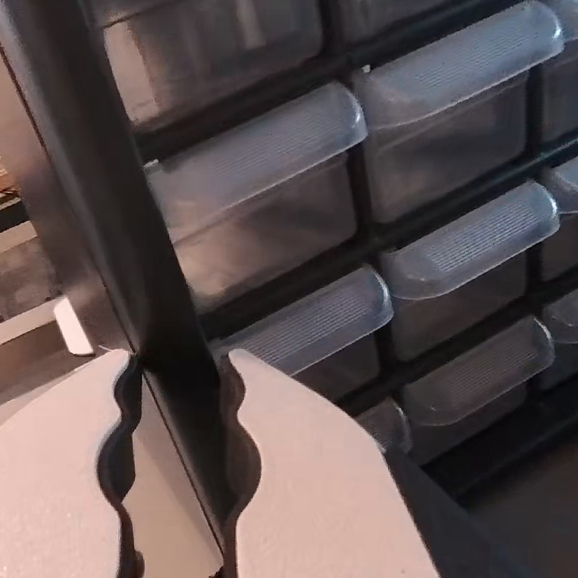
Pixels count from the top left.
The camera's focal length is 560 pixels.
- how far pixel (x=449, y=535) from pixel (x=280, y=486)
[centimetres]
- ~2.5 centimetres
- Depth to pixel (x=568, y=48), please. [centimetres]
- ~18.2 centimetres
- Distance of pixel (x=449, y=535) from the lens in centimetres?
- ~7.9 centimetres
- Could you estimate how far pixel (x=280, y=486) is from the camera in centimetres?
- ~8.4 centimetres
